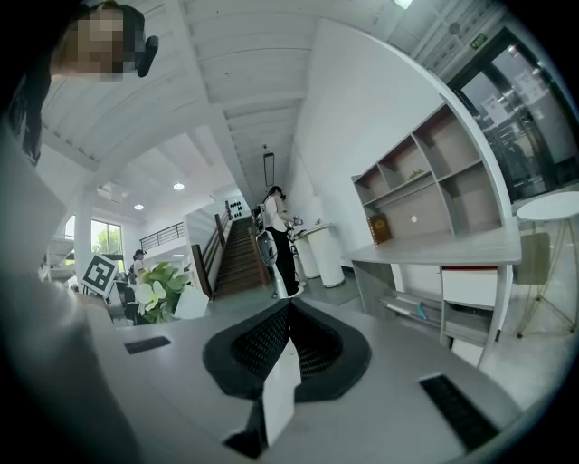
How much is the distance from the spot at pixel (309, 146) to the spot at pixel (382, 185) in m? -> Straight-line distance, the spot at pixel (309, 146) to the spot at pixel (382, 185): 1.39 m.
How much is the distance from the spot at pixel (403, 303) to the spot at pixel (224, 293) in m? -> Straight-line distance, the spot at pixel (403, 303) to the spot at pixel (224, 293): 3.25 m.
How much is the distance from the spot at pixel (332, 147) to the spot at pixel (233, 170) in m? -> Straight-line distance, the spot at pixel (332, 147) to the spot at pixel (233, 170): 2.07 m.
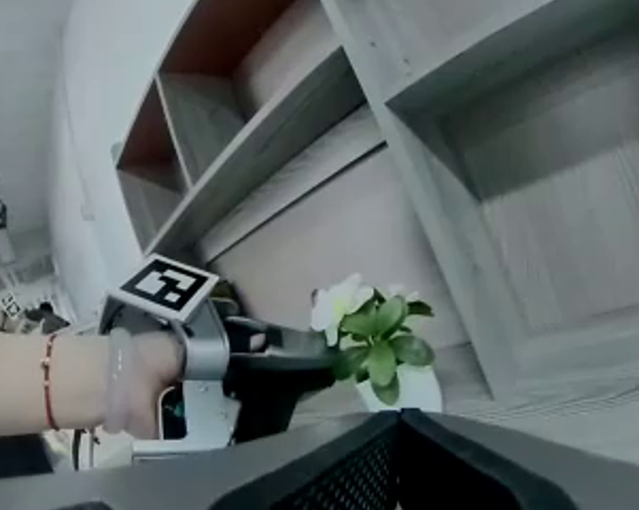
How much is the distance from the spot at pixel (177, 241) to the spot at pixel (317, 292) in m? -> Straight-line distance, the spot at pixel (177, 241) to the spot at pixel (317, 292): 0.32 m.
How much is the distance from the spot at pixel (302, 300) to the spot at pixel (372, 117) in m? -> Straight-line distance, the spot at pixel (302, 300) to the spot at pixel (372, 117): 0.33 m.
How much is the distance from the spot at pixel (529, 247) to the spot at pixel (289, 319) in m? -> Straight-line distance, the spot at pixel (529, 247) to the spot at pixel (289, 319): 0.44 m.
